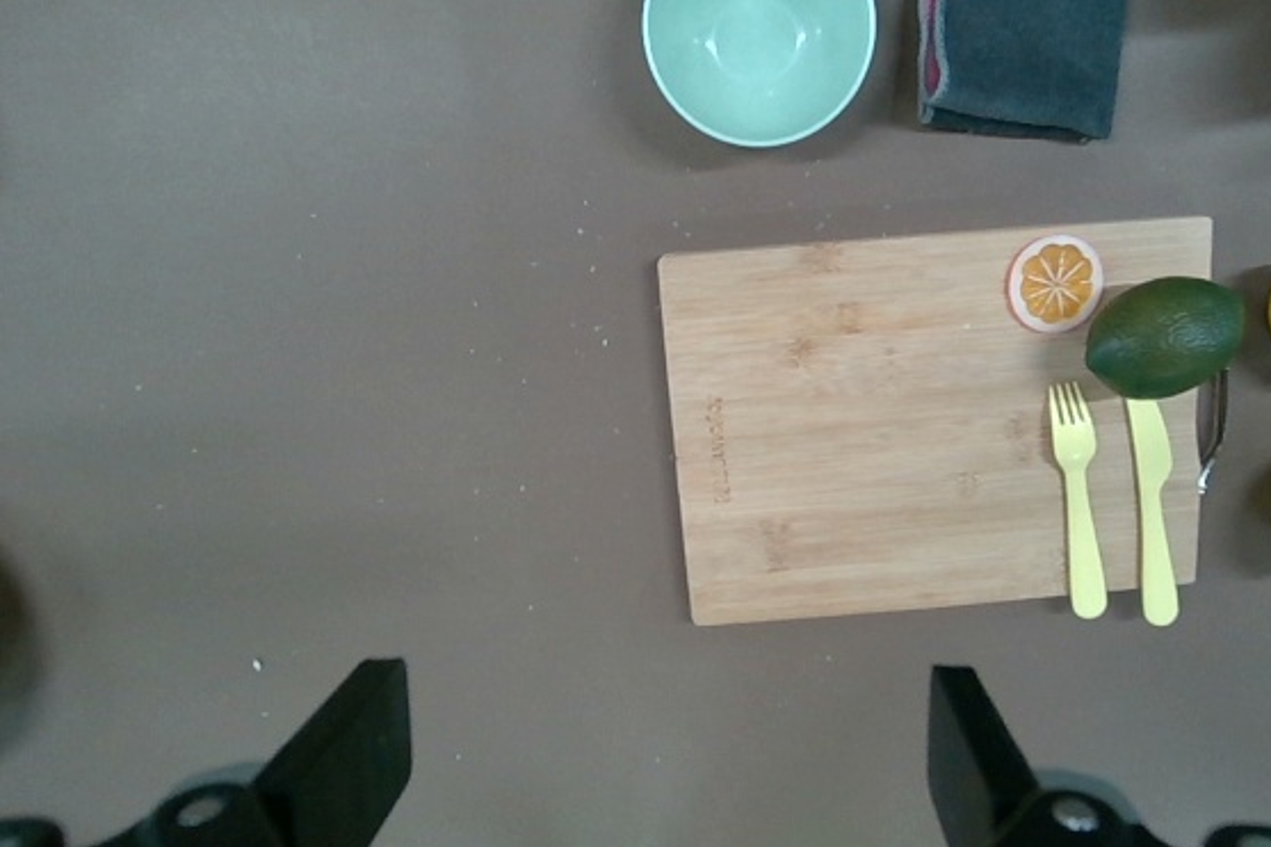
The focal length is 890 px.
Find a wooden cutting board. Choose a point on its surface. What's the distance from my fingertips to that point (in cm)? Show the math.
Where the fingertips would meet: pixel (677, 686), depth ≈ 16.4 cm
Wooden cutting board: pixel (913, 430), depth ≈ 54.5 cm
Forward = object depth - fingertip depth = 54.5 - 16.4 = 38.1 cm
Right of the fingertips ≈ 12.1 cm
Down from the fingertips ≈ -1.9 cm
Distance = √(forward² + right² + down²) = √(38.1² + 12.1² + (-1.9)²) = 40.0 cm
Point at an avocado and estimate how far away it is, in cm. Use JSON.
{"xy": [1164, 334], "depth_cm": 47.6}
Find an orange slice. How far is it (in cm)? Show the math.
Pixel: (1055, 284)
Opposite edges: (1007, 283), (1103, 283)
Span in pixels = 1103 - 1007 = 96 px
Real span ≈ 5.7 cm
Distance = focal length × real span / span in pixels = 890 × 5.7 / 96 = 52.8 cm
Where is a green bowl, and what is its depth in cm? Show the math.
Pixel: (756, 23)
Opposite edges: (642, 23), (877, 23)
Span in pixels = 877 - 642 = 235 px
Real span ≈ 12.2 cm
Distance = focal length × real span / span in pixels = 890 × 12.2 / 235 = 46.2 cm
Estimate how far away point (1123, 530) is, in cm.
56.2
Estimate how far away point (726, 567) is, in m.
0.564
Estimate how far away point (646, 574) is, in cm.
57.6
